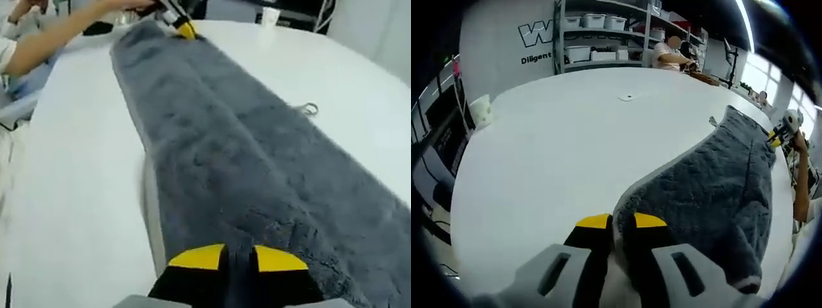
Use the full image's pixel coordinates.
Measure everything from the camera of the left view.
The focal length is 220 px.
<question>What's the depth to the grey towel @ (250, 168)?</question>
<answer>Approximately 17.7 cm.</answer>
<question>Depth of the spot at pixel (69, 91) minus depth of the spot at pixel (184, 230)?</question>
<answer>By about 13.9 cm.</answer>
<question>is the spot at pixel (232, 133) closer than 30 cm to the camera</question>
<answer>Yes.</answer>
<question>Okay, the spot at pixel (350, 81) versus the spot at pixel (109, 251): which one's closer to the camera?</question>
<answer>I'd say the spot at pixel (109, 251).</answer>
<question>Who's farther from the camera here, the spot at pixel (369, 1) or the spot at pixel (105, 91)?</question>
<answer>Looks like the spot at pixel (369, 1).</answer>
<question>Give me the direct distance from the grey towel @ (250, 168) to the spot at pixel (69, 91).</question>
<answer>Estimated: 29.4 cm.</answer>
